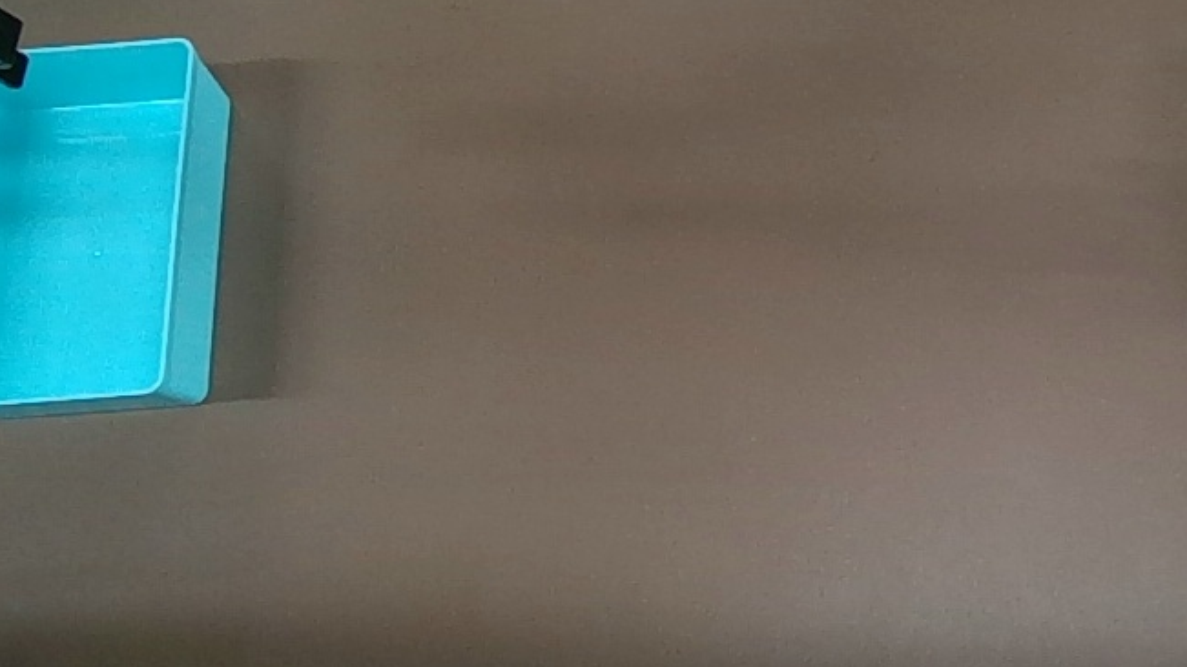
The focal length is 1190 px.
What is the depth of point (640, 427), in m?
1.05
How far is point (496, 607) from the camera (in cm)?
99.8
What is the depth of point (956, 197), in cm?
111.6
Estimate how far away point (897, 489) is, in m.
1.03
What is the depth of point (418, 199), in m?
1.11
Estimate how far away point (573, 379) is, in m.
1.06
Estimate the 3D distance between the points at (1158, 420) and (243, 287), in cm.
83.2
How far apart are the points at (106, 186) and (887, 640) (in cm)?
82.1
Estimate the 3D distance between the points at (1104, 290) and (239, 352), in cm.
78.3
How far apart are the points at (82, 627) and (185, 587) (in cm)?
8.8
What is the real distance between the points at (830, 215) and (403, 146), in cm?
41.0
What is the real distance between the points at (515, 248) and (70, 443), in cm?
41.9
